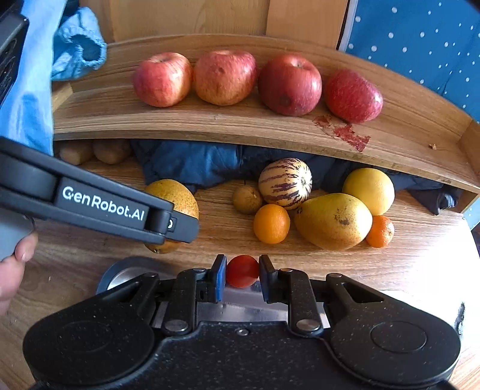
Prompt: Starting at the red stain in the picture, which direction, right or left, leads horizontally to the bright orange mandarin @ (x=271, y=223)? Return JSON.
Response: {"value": "left"}

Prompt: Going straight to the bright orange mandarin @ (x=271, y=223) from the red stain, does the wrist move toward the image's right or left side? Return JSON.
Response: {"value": "left"}

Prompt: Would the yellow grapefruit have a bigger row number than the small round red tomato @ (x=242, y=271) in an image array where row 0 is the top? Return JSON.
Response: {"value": "no"}

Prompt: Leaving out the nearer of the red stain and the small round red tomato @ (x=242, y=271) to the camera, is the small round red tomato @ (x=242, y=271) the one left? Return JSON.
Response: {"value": "no"}

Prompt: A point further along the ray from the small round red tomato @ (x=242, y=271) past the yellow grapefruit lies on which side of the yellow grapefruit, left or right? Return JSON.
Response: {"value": "right"}

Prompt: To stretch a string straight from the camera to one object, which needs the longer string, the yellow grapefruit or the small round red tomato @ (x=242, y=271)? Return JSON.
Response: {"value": "the yellow grapefruit"}

